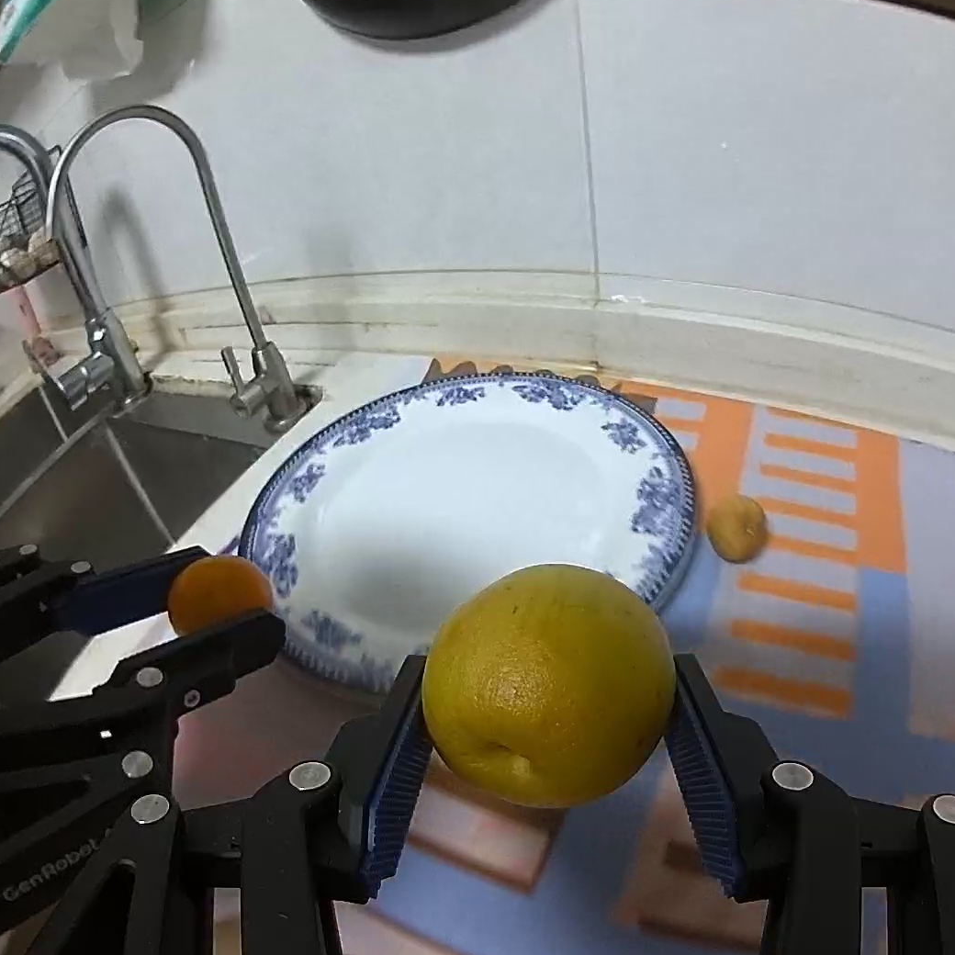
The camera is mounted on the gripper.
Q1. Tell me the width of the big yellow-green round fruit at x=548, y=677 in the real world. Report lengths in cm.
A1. 4.6 cm, roughly.

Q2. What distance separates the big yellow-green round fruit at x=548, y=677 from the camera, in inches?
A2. It's about 3.6 in away.

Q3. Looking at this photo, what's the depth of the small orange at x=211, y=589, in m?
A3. The small orange at x=211, y=589 sits about 0.145 m away.

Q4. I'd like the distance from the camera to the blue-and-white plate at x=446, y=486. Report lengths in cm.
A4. Its depth is about 28.4 cm.

